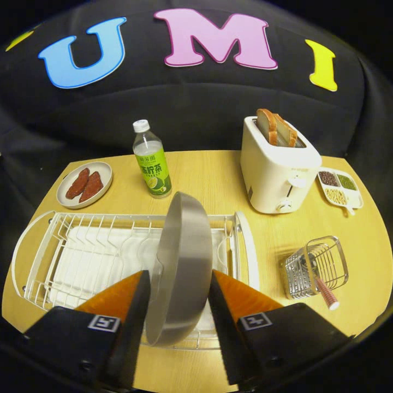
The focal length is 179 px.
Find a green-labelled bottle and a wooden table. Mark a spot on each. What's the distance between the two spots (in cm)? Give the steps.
Green-labelled bottle: at (152, 159), depth ≈ 33.1 cm
Wooden table: at (218, 174), depth ≈ 47.0 cm
Gap across the image ≈ 15.8 cm
Depth gap = 47.0 − 33.1 = 13.9 cm
Straight-line distance = √(gap across the image² + depth gap²) = √(15.8² + 13.9²) = 21.0 cm
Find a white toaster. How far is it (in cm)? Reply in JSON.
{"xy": [278, 166], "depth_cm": 25.5}
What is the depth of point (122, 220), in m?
0.385
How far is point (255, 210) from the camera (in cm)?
37.8
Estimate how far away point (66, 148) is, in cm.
59.1
